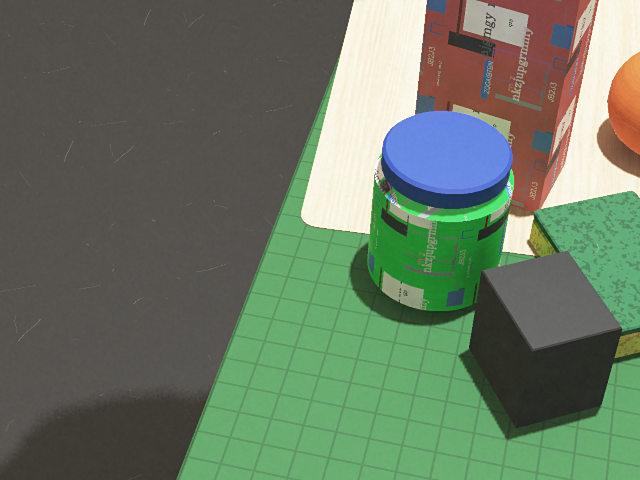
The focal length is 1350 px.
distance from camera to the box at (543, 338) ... 72.4 cm
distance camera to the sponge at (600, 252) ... 83.3 cm
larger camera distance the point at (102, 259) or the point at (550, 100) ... the point at (102, 259)
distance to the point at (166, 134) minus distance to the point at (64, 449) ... 46.6 cm
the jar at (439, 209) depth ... 76.9 cm
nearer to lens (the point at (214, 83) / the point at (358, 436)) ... the point at (358, 436)
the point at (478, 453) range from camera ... 74.9 cm
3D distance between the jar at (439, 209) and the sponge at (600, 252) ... 12.5 cm
